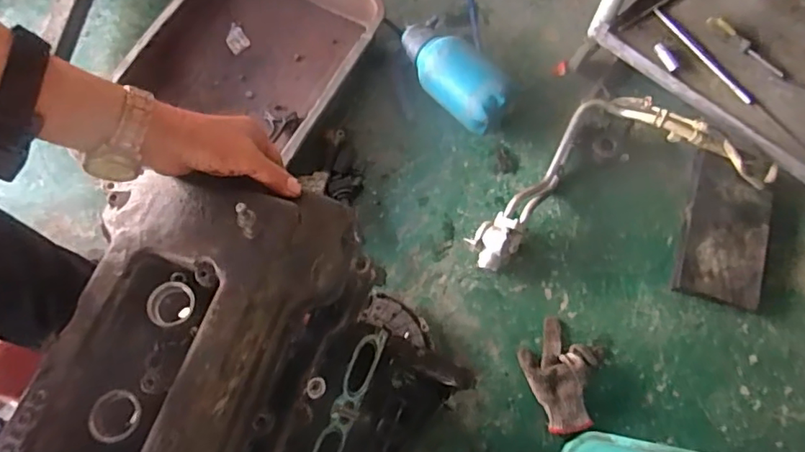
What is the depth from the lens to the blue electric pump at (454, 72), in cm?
114.8
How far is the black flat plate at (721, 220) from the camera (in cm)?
106.1
